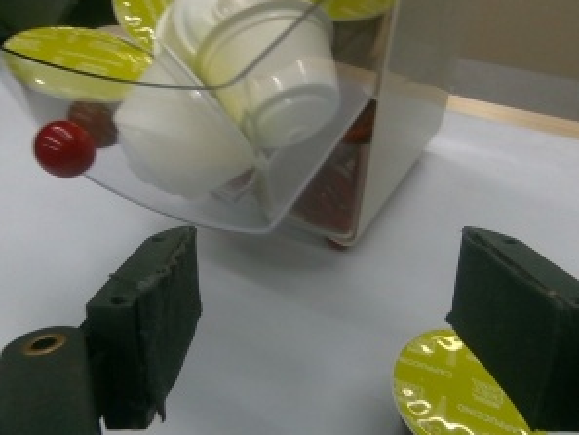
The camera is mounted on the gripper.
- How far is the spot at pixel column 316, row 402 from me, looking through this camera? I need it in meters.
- 0.182 meters
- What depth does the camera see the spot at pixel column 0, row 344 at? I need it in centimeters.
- 20.2 centimeters
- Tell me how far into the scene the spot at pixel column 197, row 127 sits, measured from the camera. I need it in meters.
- 0.124 meters
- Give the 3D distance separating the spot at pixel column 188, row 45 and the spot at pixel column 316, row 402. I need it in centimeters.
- 15.3 centimeters
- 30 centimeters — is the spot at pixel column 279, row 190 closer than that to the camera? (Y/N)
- Y
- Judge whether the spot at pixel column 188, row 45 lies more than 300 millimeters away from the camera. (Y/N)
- N
